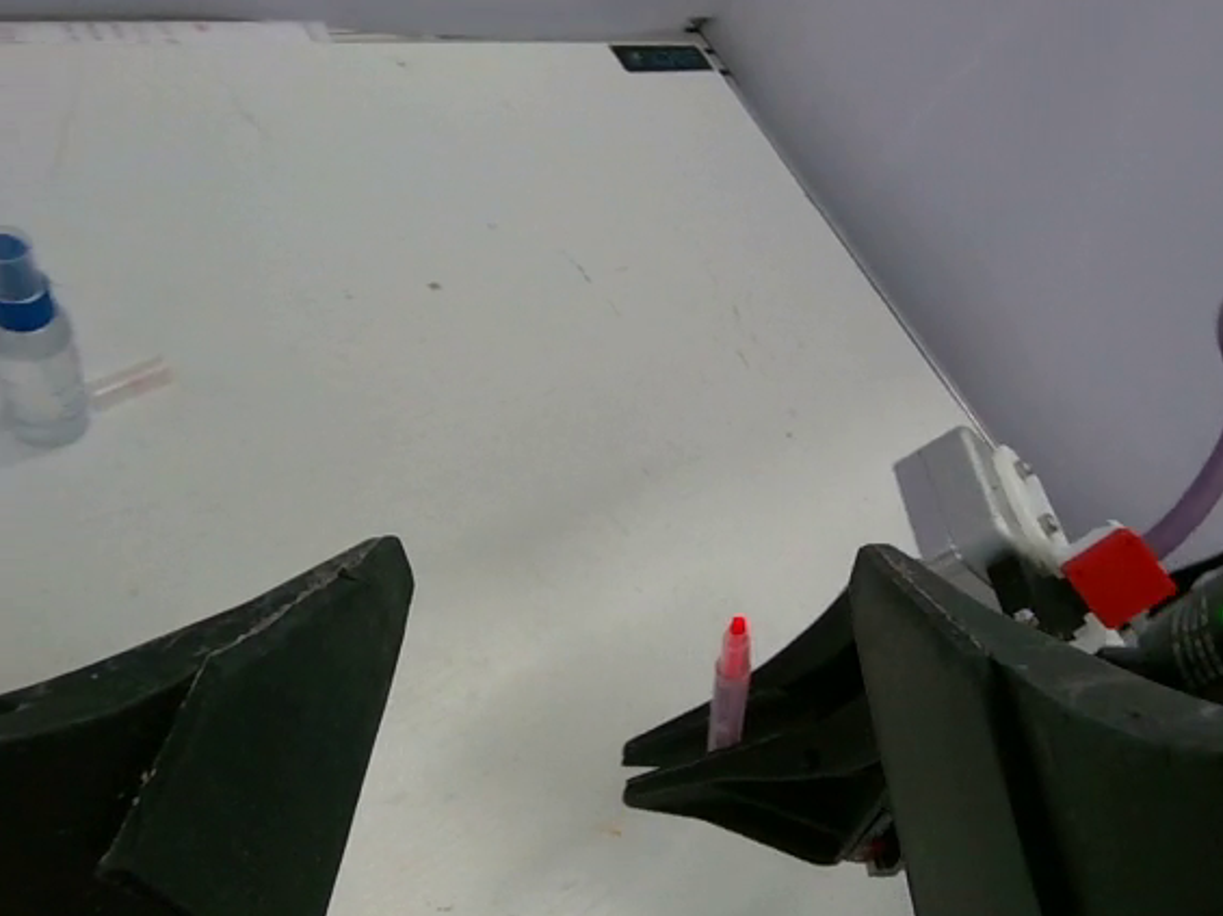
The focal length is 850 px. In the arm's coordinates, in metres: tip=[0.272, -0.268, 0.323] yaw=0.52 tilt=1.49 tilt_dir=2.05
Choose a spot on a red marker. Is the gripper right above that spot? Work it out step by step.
Red marker: pixel (732, 663)
Where the gripper would land: (340, 842)
Offset right in the picture ~ 0.077 m
Offset up in the picture ~ 0.026 m
Picture right, in the arm's axes = (cos(yaw), sin(yaw)) = (cos(0.52), sin(0.52)) = (0.868, 0.497)
Picture up, in the arm's axes = (-sin(yaw), cos(yaw)) = (-0.497, 0.868)
Move = offset right * picture right + offset up * picture up = 0.077 * (0.868, 0.497) + 0.026 * (-0.497, 0.868) = (0.054, 0.061) m
Target = tip + move = (0.272, -0.268) + (0.054, 0.061) = (0.326, -0.207) m
Length of the move = sqrt(0.054**2 + 0.061**2) = 0.081 m
Lined up (within 0.02 m)? 0.081 >= 0.02, so no
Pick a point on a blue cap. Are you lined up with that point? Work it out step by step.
Blue cap: pixel (16, 289)
Where the gripper would land: (340, 842)
Offset right in the picture ~ -0.173 m
Offset up in the picture ~ 0.163 m
Picture right, in the arm's axes = (cos(yaw), sin(yaw)) = (cos(0.52), sin(0.52)) = (0.868, 0.497)
Picture up, in the arm's axes = (-sin(yaw), cos(yaw)) = (-0.497, 0.868)
Move = offset right * picture right + offset up * picture up = -0.173 * (0.868, 0.497) + 0.163 * (-0.497, 0.868) = (-0.231, 0.056) m
Target = tip + move = (0.272, -0.268) + (-0.231, 0.056) = (0.041, -0.212) m
Length of the move = sqrt((-0.231)**2 + 0.056**2) = 0.238 m
Lined up (within 0.02 m)? 0.238 >= 0.02, so no
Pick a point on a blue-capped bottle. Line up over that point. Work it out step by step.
Blue-capped bottle: pixel (31, 343)
Where the gripper would land: (340, 842)
Offset right in the picture ~ -0.169 m
Offset up in the picture ~ 0.160 m
Picture right, in the arm's axes = (cos(yaw), sin(yaw)) = (cos(0.52), sin(0.52)) = (0.868, 0.497)
Picture up, in the arm's axes = (-sin(yaw), cos(yaw)) = (-0.497, 0.868)
Move = offset right * picture right + offset up * picture up = -0.169 * (0.868, 0.497) + 0.160 * (-0.497, 0.868) = (-0.226, 0.055) m
Target = tip + move = (0.272, -0.268) + (-0.226, 0.055) = (0.046, -0.213) m
Length of the move = sqrt((-0.226)**2 + 0.055**2) = 0.233 m
Lined up before moving (within 0.02 m)? 0.233 >= 0.02, so no
